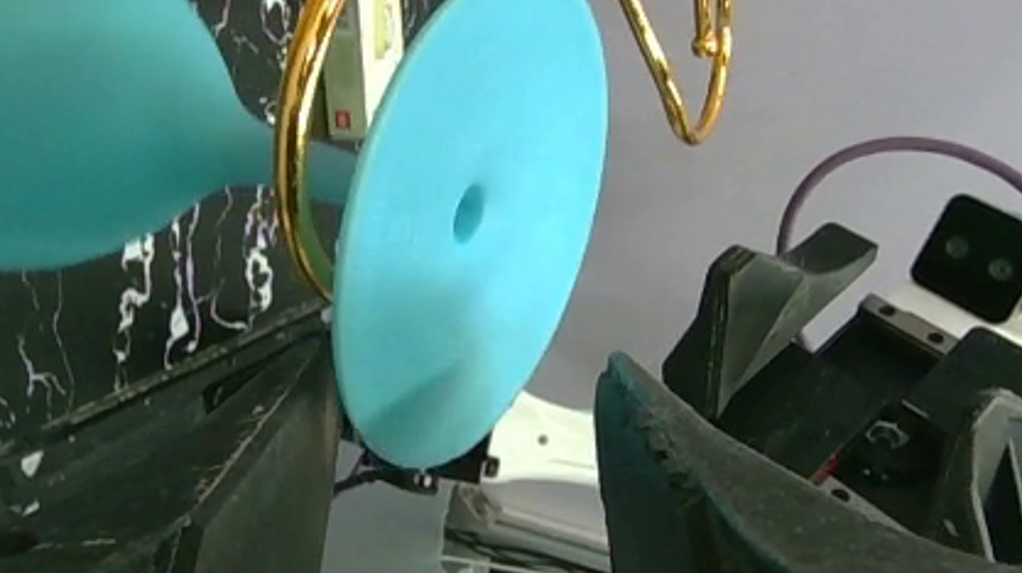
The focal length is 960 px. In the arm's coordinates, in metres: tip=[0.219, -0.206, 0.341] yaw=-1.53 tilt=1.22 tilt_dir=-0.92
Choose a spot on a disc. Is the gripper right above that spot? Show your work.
Disc: at (469, 219)
Spot straight below the gripper: (463, 341)
Error right in the picture ≈ -0.002 m
Error up in the picture ≈ 0.021 m
Picture right, in the arm's axes = (cos(yaw), sin(yaw)) = (cos(-1.53), sin(-1.53)) = (0.041, -0.999)
Picture up, in the arm's axes = (-sin(yaw), cos(yaw)) = (0.999, 0.041)
Move = error right × picture right + error up × picture up = -0.002 × (0.041, -0.999) + 0.021 × (0.999, 0.041) = (0.021, 0.003) m
New position = tip + move = (0.219, -0.206) + (0.021, 0.003) = (0.240, -0.203) m
Length of the move = √(0.021² + 0.003²) = 0.021 m
Lined up (within 0.02 m)? 0.021 ≥ 0.02, so no
